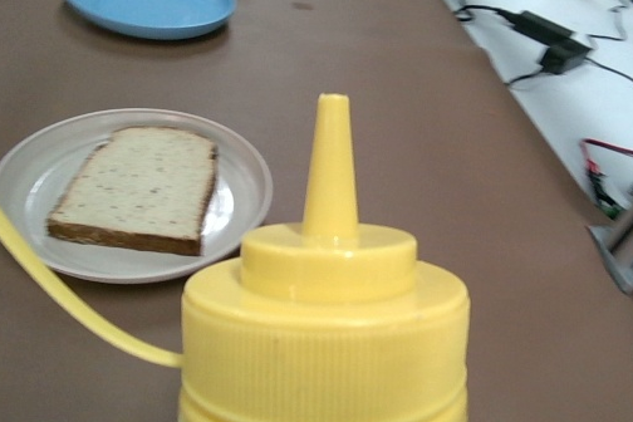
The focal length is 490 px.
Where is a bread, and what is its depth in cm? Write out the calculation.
Pixel: (138, 194)
Endpoints: (73, 179), (211, 195)
Apparent span = sqrt((211 - 73)^2 + (195 - 179)^2) = 139 px
Physical span: about 10.4 cm
Depth = focal length * physical span / apparent span = 490 * 10.4 / 139 = 36.7 cm
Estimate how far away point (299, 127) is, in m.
0.519
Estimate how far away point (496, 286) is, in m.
0.422
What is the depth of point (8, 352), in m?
0.288
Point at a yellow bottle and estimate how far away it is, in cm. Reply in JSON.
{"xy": [323, 401], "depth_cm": 8.3}
